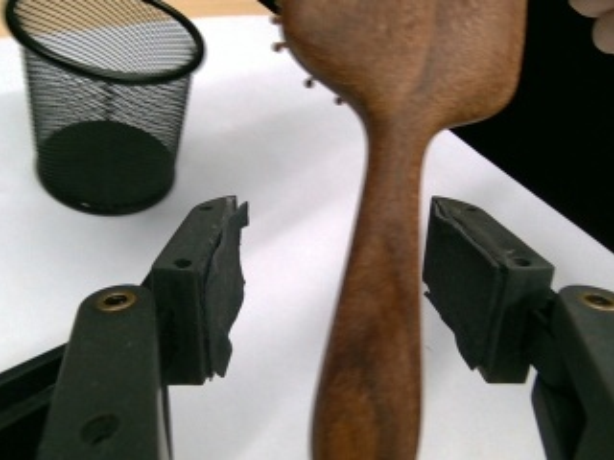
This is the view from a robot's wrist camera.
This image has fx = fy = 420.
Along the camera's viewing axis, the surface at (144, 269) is 0.23 m out.
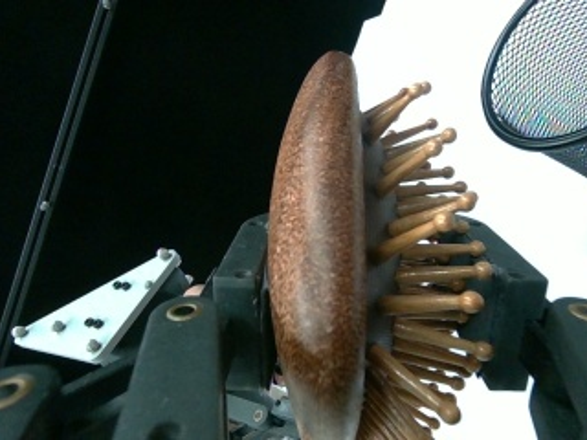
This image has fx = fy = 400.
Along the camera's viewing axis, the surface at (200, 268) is 1.33 m out.
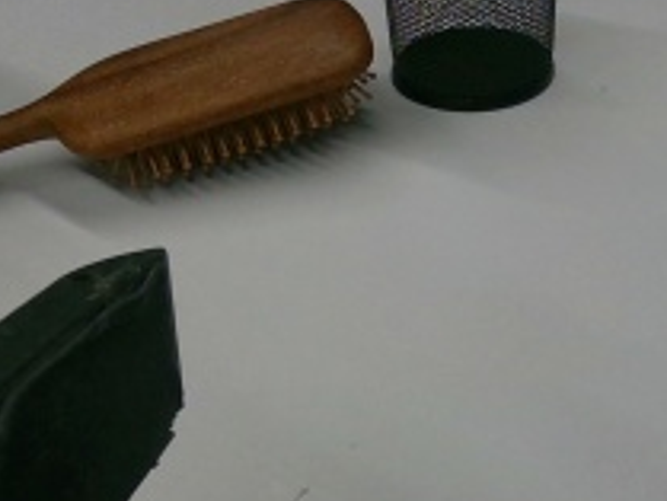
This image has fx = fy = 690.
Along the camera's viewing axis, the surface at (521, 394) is 0.19 m out.
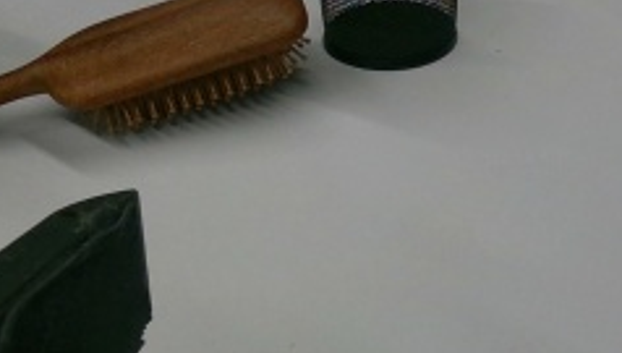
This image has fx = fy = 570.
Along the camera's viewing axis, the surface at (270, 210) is 0.24 m out.
